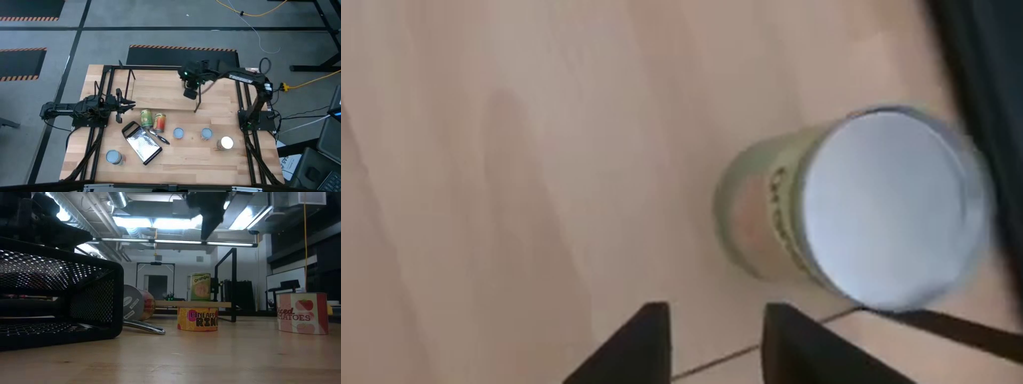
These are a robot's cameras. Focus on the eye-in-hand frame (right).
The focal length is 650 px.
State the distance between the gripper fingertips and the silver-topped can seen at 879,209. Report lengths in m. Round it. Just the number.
0.12
